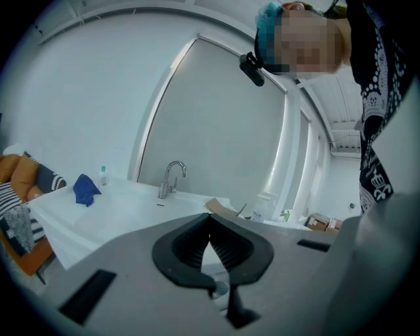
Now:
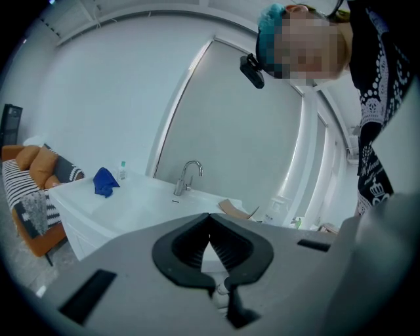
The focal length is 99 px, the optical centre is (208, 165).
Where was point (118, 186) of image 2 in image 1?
[99, 193]
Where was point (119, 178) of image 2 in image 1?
[100, 185]
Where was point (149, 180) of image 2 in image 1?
[131, 185]
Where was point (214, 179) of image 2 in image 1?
[200, 179]
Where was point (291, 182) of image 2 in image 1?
[277, 177]
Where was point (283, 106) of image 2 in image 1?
[266, 104]
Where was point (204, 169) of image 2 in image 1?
[187, 169]
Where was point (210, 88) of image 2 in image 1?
[193, 87]
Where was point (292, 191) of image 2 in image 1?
[278, 186]
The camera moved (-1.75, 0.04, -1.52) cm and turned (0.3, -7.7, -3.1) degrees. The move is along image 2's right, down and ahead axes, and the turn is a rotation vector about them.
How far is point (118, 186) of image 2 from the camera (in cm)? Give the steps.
In image 1: (99, 193)
Lens distortion: too large to triangulate
Estimated depth ≈ 44.2 cm
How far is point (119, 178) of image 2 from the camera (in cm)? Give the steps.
In image 1: (100, 185)
Lens distortion: too large to triangulate
Estimated depth ≈ 50.0 cm
